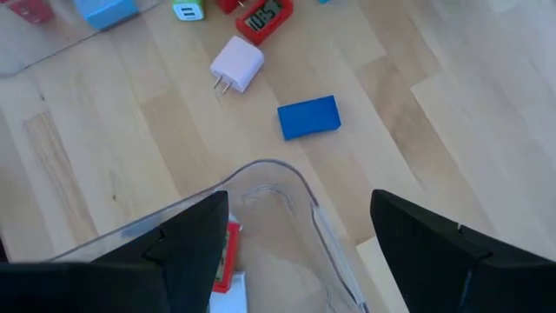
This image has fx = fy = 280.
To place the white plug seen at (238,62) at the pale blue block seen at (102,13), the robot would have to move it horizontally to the left in the image.
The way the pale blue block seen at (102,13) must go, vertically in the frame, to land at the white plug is down.
